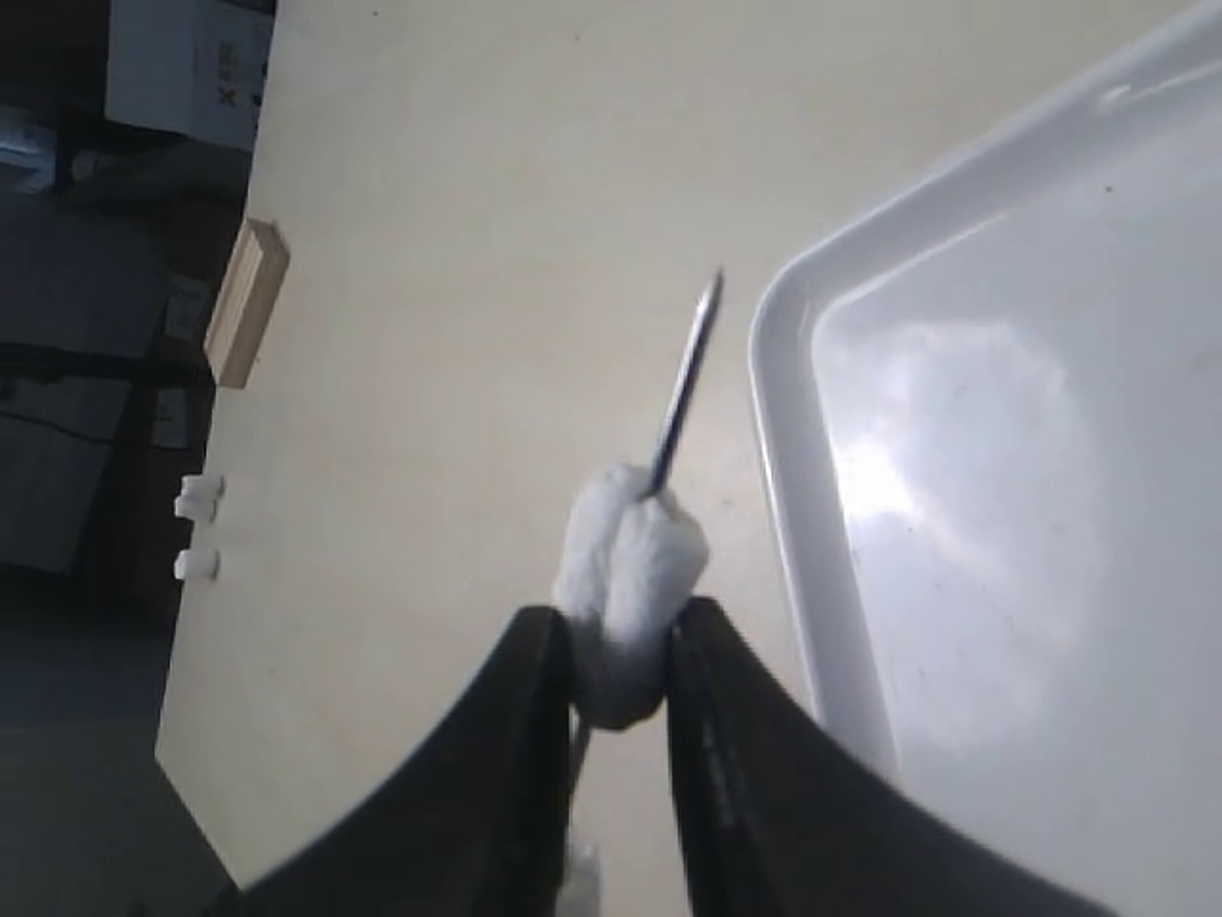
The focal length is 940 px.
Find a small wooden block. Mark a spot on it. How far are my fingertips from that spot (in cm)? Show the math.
Where the fingertips would meet: at (621, 682), depth: about 12.0 cm
Small wooden block: at (256, 268), depth: about 65.0 cm
Forward = object depth - fingertip depth = 65.0 - 12.0 = 53.0 cm
Right of the fingertips: about -24.3 cm
Down from the fingertips: about -13.6 cm
Straight-line distance = sqrt(forward^2 + right^2 + down^2) = sqrt(53.0^2 + (-24.3)^2 + (-13.6)^2) = 59.9 cm
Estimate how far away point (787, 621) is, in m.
0.279
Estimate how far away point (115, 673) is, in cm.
150.3
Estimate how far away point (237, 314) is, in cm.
67.0
